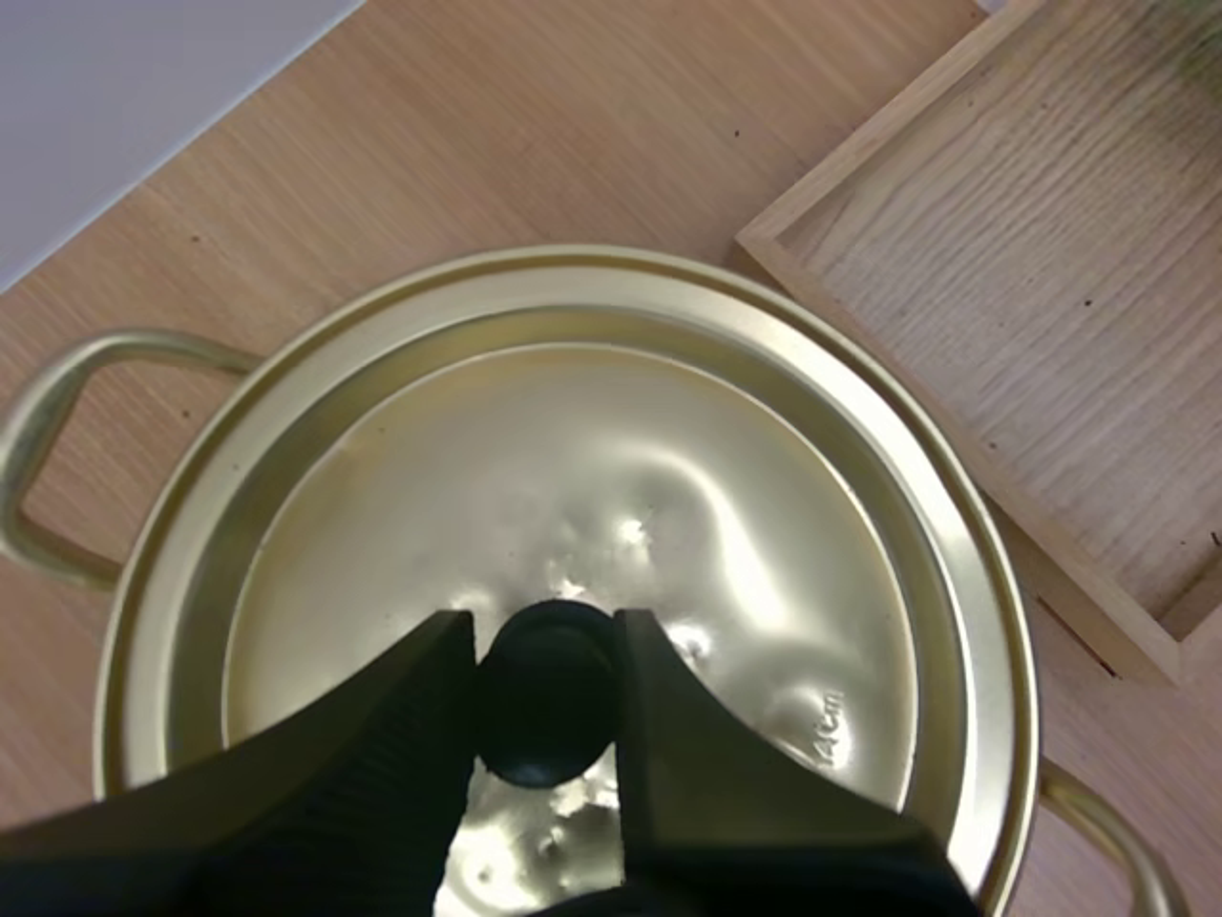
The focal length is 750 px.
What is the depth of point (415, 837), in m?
0.10
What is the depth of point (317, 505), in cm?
14.7
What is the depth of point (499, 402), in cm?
14.9
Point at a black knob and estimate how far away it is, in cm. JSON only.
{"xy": [545, 698], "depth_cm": 11.5}
